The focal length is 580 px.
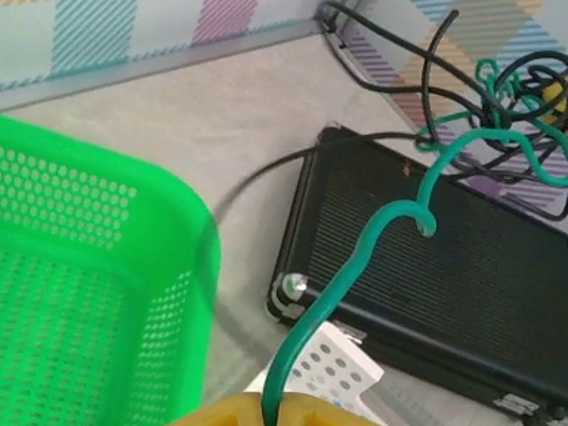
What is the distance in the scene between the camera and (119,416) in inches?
15.63

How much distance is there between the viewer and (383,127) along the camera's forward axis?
70.9 centimetres

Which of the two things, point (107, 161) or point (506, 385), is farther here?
point (506, 385)

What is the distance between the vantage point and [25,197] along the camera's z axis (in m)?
0.42

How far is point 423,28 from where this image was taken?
76.1 centimetres

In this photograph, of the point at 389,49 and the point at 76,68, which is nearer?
the point at 76,68

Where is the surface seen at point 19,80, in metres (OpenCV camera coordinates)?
(-0.255, -0.128, 0.550)

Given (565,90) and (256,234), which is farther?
(256,234)

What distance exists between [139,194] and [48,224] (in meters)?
0.08

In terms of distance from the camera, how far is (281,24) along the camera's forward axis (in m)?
0.77

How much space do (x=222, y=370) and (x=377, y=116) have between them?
39.1cm

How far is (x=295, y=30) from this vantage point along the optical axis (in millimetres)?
775

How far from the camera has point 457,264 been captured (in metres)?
0.53

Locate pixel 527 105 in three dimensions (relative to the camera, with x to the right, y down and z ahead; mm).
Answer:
(135, -60, 325)

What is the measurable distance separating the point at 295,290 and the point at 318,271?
1.05 inches

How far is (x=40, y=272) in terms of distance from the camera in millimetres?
439

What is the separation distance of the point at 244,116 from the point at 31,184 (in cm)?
26.7

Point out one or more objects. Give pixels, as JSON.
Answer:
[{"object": "knot", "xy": [509, 126]}]
